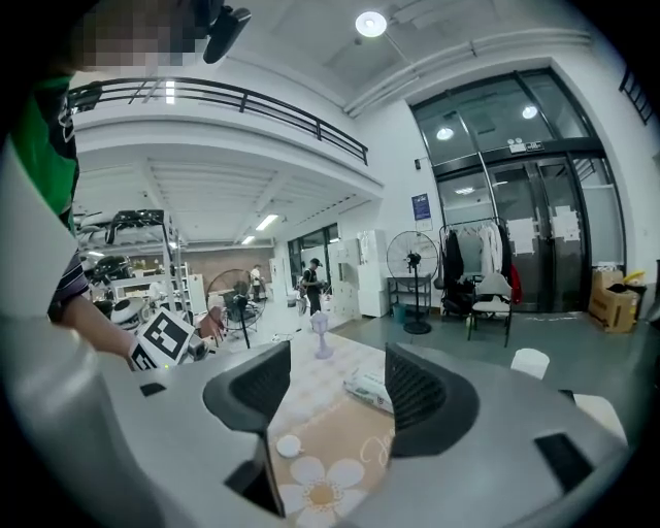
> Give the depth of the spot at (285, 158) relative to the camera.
Its depth is about 161.7 cm.
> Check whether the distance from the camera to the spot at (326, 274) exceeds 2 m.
yes
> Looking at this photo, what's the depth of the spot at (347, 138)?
Looks like 273.3 cm.
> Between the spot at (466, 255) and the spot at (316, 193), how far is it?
It's about 319.6 cm.
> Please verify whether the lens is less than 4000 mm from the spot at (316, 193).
yes
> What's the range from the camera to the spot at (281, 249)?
516.4 cm.
